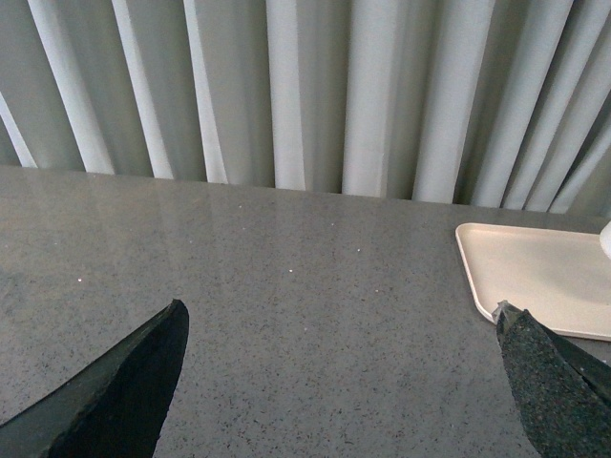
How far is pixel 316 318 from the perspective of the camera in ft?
1.411

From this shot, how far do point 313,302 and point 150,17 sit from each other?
1.676ft

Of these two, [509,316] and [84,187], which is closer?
[509,316]

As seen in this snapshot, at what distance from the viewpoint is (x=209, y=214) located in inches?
25.28

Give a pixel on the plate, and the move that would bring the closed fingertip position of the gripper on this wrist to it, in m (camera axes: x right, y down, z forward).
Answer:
(535, 277), offset (0.296, 0.035, 0.399)

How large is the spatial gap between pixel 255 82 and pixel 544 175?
50.7 centimetres

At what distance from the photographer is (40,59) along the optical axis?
686mm

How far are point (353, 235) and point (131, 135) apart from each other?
49.5 centimetres

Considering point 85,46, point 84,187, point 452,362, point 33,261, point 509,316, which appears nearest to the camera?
point 509,316

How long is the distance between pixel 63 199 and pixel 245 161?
1.109ft

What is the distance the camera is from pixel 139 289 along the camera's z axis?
47.1 cm

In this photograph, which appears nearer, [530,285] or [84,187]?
[530,285]

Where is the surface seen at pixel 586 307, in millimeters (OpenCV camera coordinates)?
(337, 87, 450)

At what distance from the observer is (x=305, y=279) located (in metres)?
0.491

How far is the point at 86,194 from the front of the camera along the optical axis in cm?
70.9

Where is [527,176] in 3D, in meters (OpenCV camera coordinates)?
(0.368, -0.097, 0.624)

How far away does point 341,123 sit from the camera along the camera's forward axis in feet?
2.194

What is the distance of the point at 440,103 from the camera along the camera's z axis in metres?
0.582
